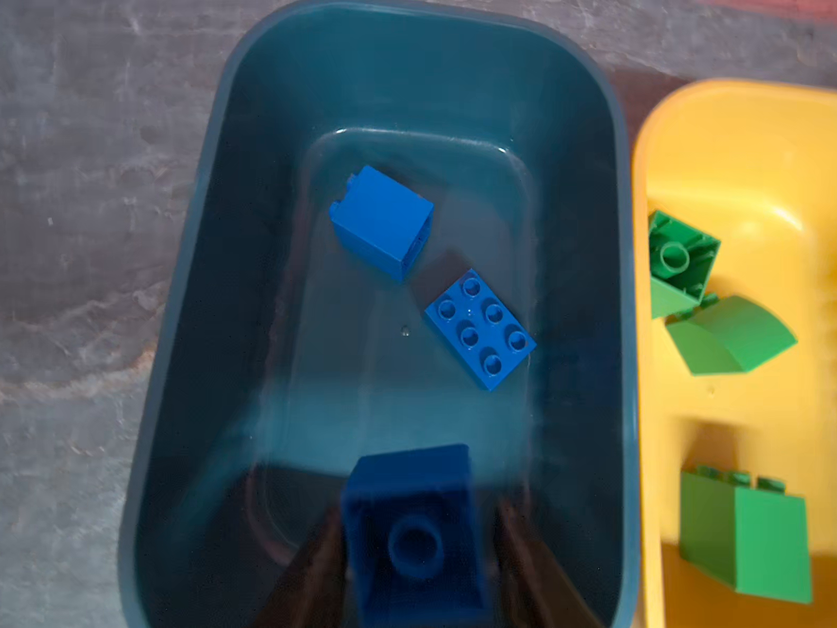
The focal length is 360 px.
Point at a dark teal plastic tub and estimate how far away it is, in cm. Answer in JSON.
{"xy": [307, 373], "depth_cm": 18.1}
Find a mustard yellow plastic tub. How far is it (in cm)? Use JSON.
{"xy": [792, 170], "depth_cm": 18.8}
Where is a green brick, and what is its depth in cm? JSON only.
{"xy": [743, 529], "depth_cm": 15.0}
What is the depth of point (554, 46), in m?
0.153
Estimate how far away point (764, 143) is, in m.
0.176
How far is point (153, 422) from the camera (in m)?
0.115
